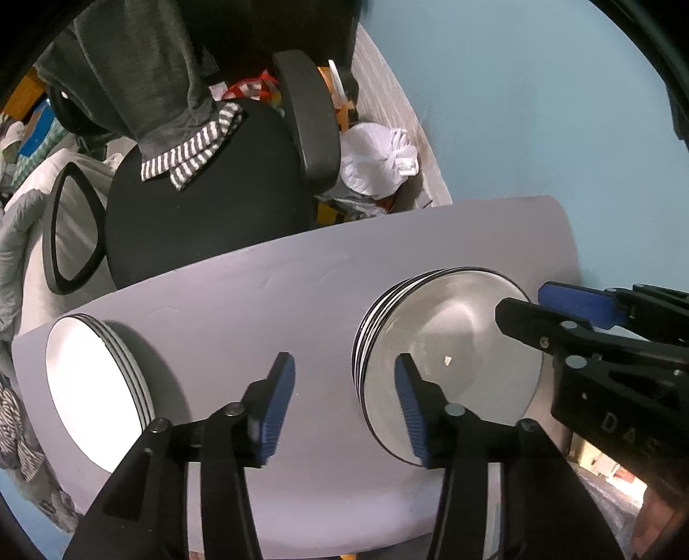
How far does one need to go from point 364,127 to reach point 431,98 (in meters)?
0.176

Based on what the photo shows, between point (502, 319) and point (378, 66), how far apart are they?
776 mm

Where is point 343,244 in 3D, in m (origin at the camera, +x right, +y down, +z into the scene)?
(0.001, -0.037, 0.215)

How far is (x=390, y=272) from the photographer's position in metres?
0.217

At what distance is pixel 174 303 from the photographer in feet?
0.667

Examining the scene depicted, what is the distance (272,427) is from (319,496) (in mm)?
201

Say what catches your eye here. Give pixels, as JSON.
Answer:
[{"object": "top plate", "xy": [452, 362]}]

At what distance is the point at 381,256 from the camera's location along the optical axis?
217 mm

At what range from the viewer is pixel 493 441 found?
63 millimetres

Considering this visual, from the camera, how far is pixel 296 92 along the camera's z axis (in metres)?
0.267

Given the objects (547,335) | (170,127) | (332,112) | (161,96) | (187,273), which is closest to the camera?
(547,335)

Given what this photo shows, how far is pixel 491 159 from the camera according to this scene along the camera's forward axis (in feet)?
1.113

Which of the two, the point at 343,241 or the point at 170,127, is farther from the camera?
the point at 170,127

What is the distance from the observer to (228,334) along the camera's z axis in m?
0.206

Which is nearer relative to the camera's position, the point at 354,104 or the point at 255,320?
the point at 255,320

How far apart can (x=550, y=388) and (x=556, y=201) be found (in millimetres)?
227

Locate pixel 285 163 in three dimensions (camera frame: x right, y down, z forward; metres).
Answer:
(-0.100, -0.224, 0.422)

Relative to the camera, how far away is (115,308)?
197 mm
